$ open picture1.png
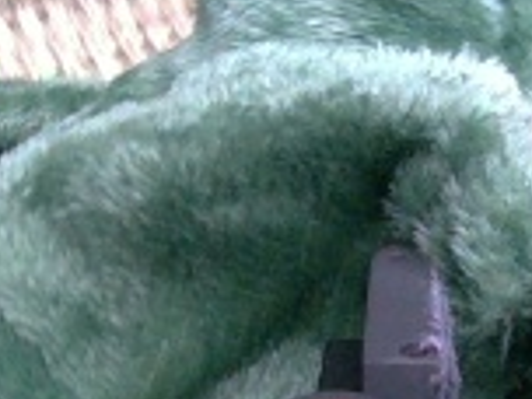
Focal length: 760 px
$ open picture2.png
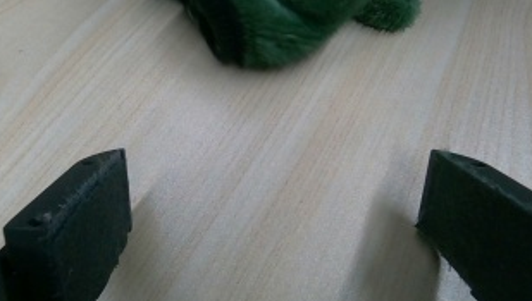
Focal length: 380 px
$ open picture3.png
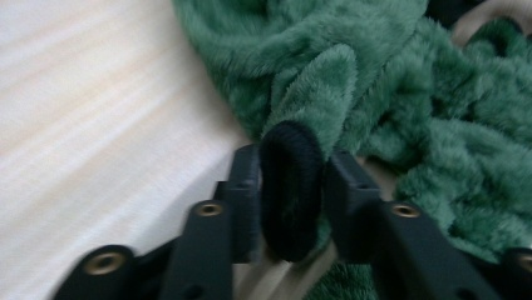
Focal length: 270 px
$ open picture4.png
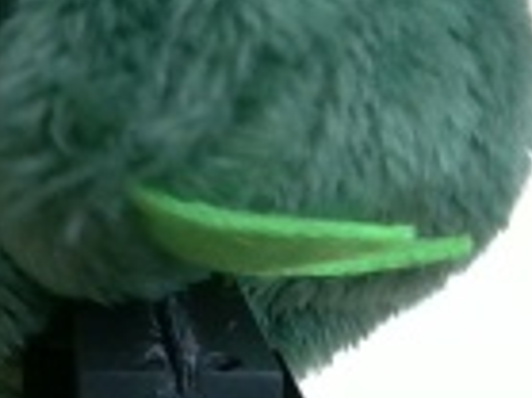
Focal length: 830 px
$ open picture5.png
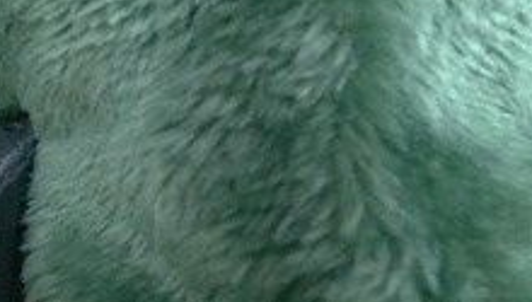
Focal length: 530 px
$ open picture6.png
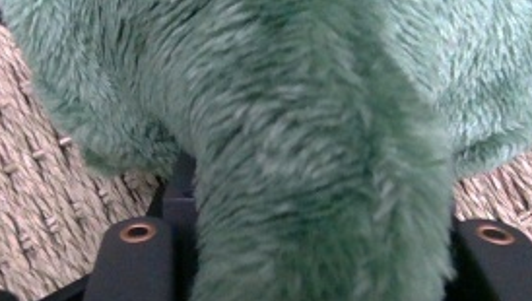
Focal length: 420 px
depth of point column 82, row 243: 6 in
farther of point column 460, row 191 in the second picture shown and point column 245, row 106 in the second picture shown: Point column 245, row 106 in the second picture shown
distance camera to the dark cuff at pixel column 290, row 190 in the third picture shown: 4 in
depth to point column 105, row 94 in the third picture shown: 5 in
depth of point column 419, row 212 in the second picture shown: 4 in
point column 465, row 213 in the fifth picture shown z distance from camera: 3 in
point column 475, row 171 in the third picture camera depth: 5 in
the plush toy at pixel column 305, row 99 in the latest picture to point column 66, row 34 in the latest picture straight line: 2 in
